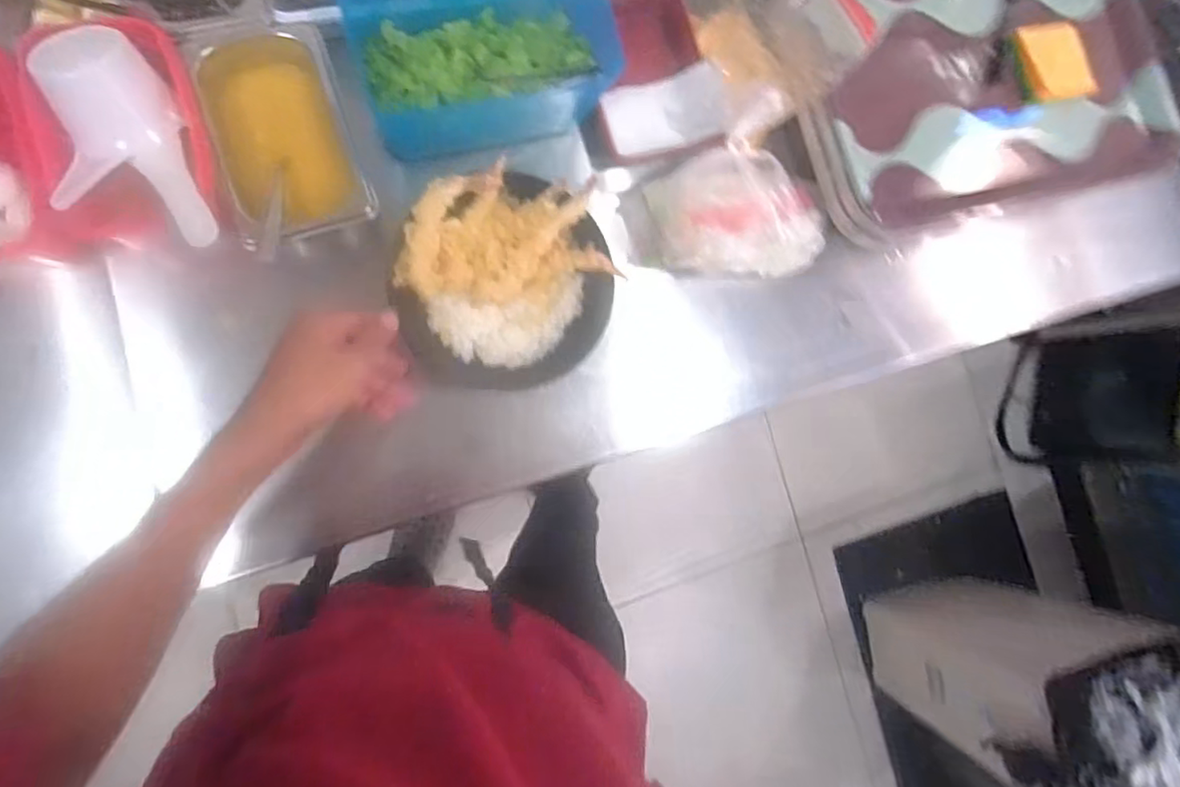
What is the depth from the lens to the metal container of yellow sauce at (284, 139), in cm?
51.4
